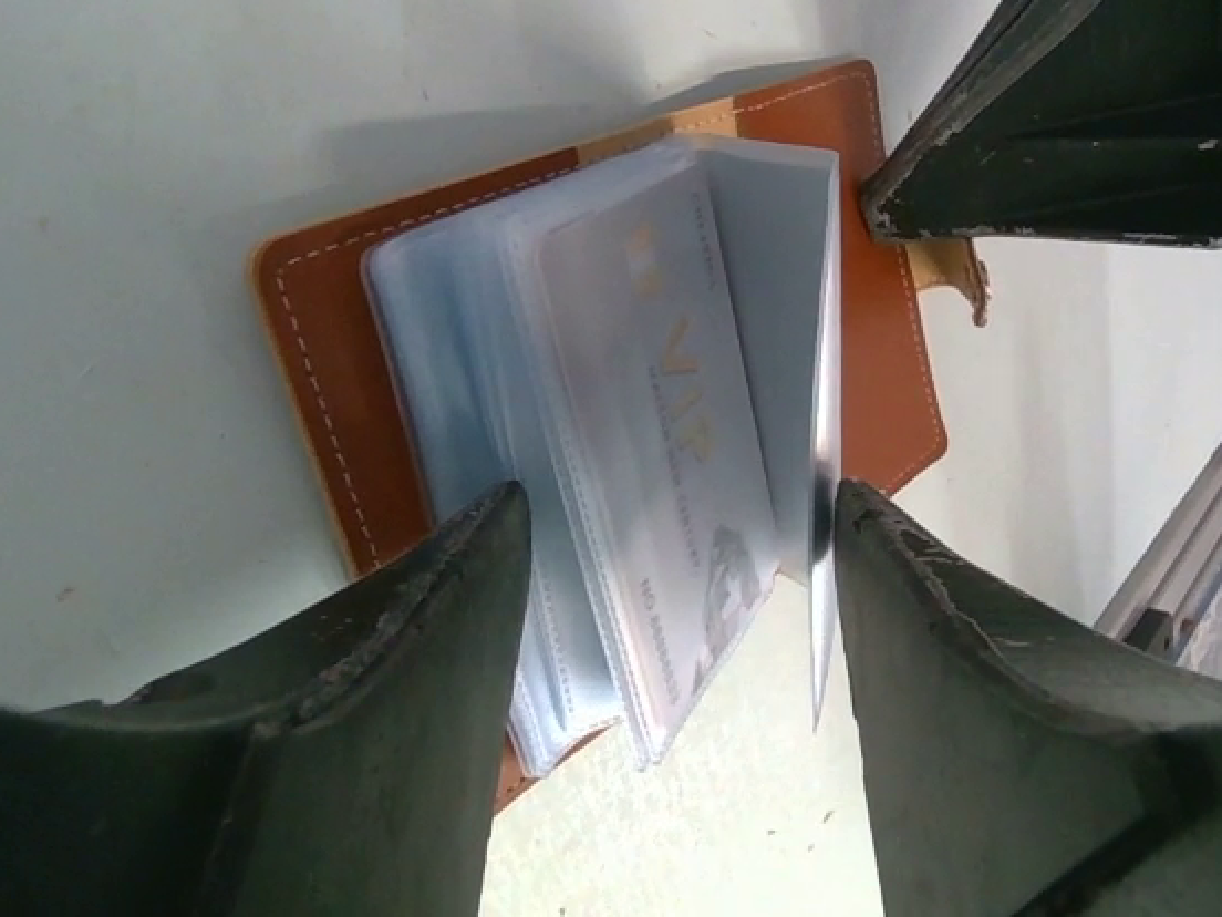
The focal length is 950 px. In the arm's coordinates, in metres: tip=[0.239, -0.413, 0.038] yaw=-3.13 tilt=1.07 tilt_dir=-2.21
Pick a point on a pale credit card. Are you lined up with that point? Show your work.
Pale credit card: at (667, 408)
Where the gripper would land, going straight down: (657, 498)
Error right in the picture: about 0.003 m
Error up in the picture: about 0.014 m
Picture right, in the arm's axes = (cos(yaw), sin(yaw)) = (cos(-3.13), sin(-3.13)) = (-1.000, -0.012)
Picture up, in the arm's axes = (-sin(yaw), cos(yaw)) = (0.012, -1.000)
Move = error right * picture right + error up * picture up = 0.003 * (-1.000, -0.012) + 0.014 * (0.012, -1.000) = (-0.003, -0.014) m
New position = tip + move = (0.239, -0.413) + (-0.003, -0.014) = (0.236, -0.427) m
Length of the move = sqrt((-0.003)^2 + (-0.014)^2) = 0.014 m
Lined up (within 0.02 m)? 0.014 < 0.02, so yes
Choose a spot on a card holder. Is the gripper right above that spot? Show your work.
Card holder: at (324, 342)
Where the gripper would land, going straight down: (657, 498)
Error right in the picture: about -0.043 m
Error up in the picture: about 0.026 m
Picture right, in the arm's axes = (cos(yaw), sin(yaw)) = (cos(-3.13), sin(-3.13)) = (-1.000, -0.012)
Picture up, in the arm's axes = (-sin(yaw), cos(yaw)) = (0.012, -1.000)
Move = error right * picture right + error up * picture up = -0.043 * (-1.000, -0.012) + 0.026 * (0.012, -1.000) = (0.043, -0.025) m
New position = tip + move = (0.239, -0.413) + (0.043, -0.025) = (0.282, -0.438) m
Length of the move = sqrt(0.043^2 + (-0.025)^2) = 0.050 m
Lined up (within 0.02 m)? 0.050 >= 0.02, so no
